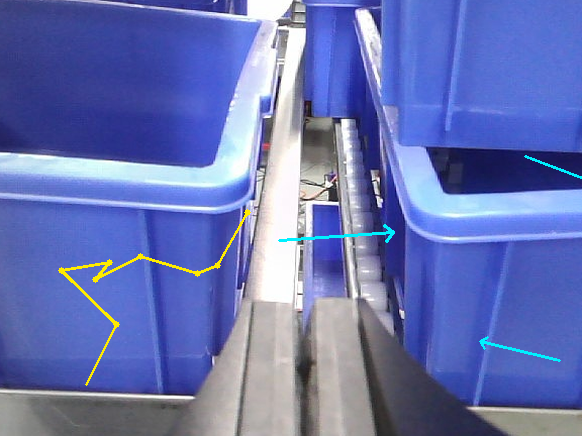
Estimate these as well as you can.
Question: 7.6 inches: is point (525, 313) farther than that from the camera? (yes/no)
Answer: yes

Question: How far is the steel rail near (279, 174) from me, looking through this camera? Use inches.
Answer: approximately 21.2 inches

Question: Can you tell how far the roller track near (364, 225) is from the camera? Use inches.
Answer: approximately 22.0 inches

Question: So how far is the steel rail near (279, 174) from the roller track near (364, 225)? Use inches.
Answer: approximately 4.4 inches

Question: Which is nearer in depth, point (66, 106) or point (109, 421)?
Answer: point (109, 421)

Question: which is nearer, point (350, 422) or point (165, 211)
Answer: point (350, 422)

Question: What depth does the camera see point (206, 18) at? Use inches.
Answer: approximately 19.4 inches

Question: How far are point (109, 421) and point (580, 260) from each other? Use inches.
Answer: approximately 11.6 inches

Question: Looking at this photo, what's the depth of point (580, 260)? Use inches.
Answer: approximately 9.6 inches

